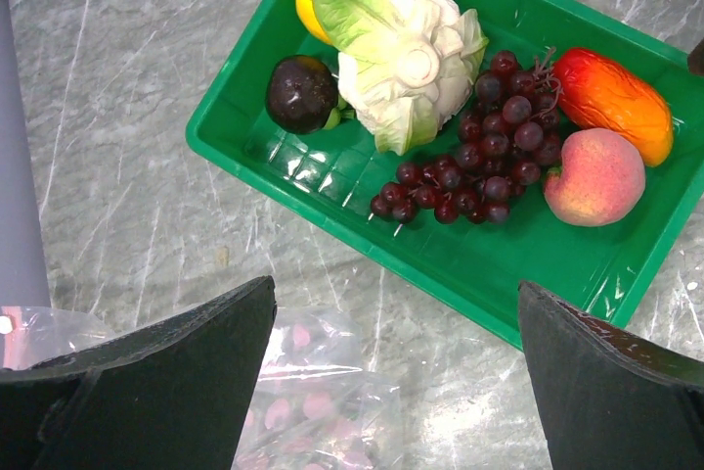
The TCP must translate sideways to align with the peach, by 0.132 metres right.
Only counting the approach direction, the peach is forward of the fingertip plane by 0.133 metres.
